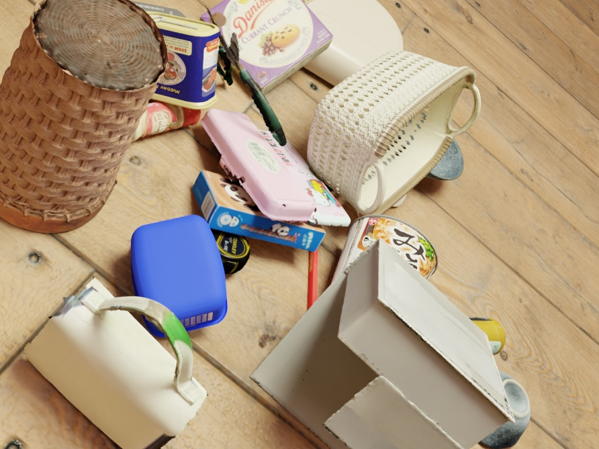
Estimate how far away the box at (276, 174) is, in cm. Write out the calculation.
Opposite edges: (219, 109), (319, 225)
Physical span ≈ 19.6 cm
Span in pixels = √((319 − 219)² + (225 − 109)²) = 153 px
Focal length ≈ 620 px
Distance from the camera = focal length × physical span ÷ span in pixels = 620 × 19.6 ÷ 153 = 79.4 cm
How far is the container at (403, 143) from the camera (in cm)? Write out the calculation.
Opposite edges: (338, 194), (466, 66)
Physical span ≈ 25.0 cm
Span in pixels = √((466 − 338)² + (194 − 66)²) = 181 px
Distance from the camera = focal length × physical span ÷ span in pixels = 620 × 25.0 ÷ 181 = 85.6 cm
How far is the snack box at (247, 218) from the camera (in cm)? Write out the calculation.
Opposite edges: (192, 184), (316, 250)
Physical span ≈ 17.2 cm
Span in pixels = √((316 − 192)² + (250 − 184)²) = 140 px
Distance from the camera = focal length × physical span ÷ span in pixels = 620 × 17.2 ÷ 140 = 76.2 cm
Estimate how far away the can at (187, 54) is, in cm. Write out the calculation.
Opposite edges: (182, 17), (182, 107)
Physical span ≈ 11.1 cm
Span in pixels = 107 − 17 = 90 px
Distance from the camera = focal length × physical span ÷ span in pixels = 620 × 11.1 ÷ 90 = 76.5 cm
